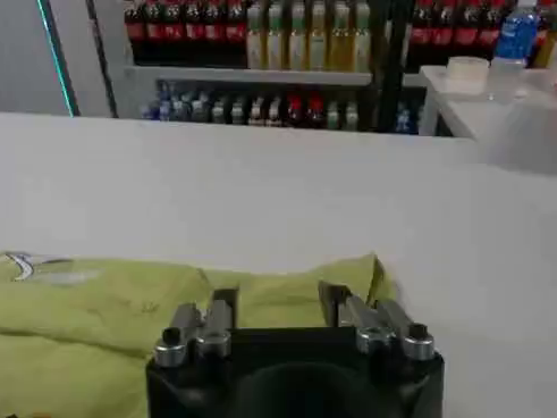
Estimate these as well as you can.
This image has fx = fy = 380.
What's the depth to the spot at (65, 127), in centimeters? approximately 68 cm
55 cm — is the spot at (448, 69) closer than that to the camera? no
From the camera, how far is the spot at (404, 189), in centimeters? approximately 49 cm
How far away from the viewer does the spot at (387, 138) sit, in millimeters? approximately 639 mm
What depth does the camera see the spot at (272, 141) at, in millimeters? approximately 626 mm
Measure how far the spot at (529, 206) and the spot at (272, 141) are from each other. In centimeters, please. approximately 37 cm
